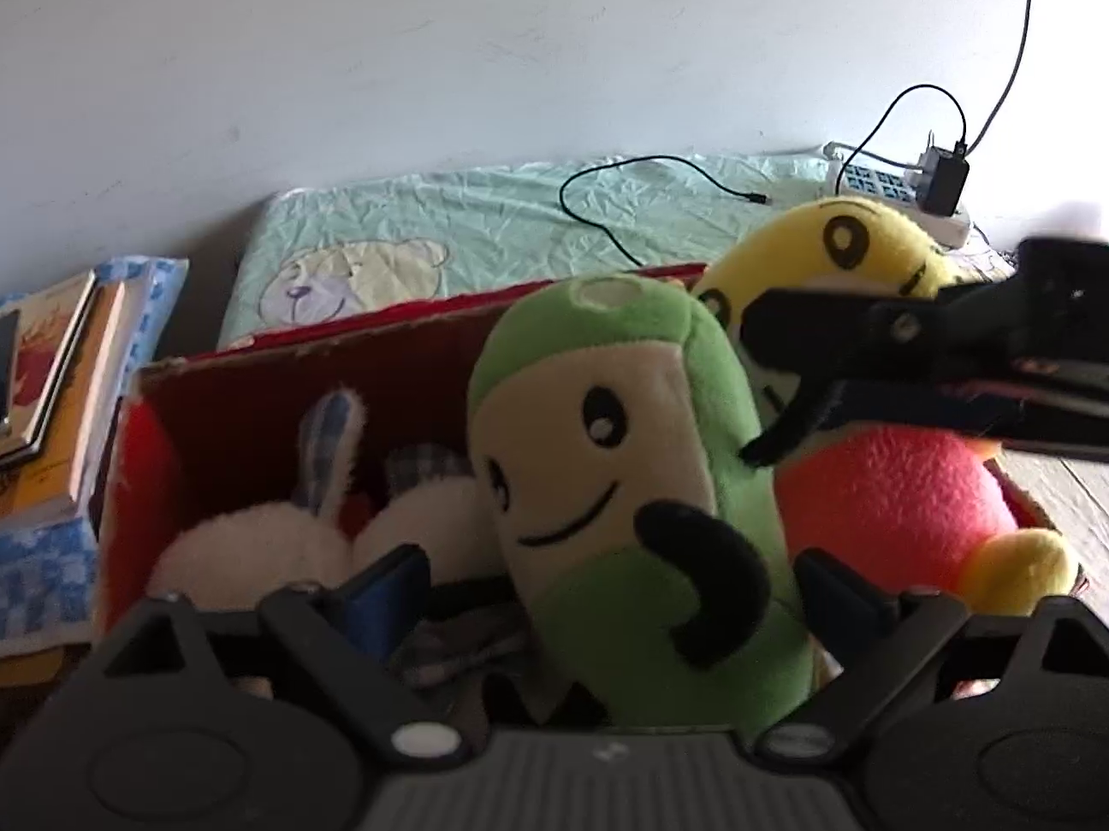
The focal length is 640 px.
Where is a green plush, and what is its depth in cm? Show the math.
Location: (612, 415)
Endpoints: (501, 545), (771, 482)
Apparent size = sqrt((771 - 501)^2 + (545 - 482)^2) = 277 px
Physical size ≈ 6.5 cm
Depth = focal length * physical size / apparent size = 640 * 6.5 / 277 = 15.0 cm
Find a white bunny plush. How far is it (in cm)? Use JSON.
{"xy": [227, 562], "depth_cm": 14.5}
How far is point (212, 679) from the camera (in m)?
0.065
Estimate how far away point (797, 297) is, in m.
0.121
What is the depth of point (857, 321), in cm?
11.2
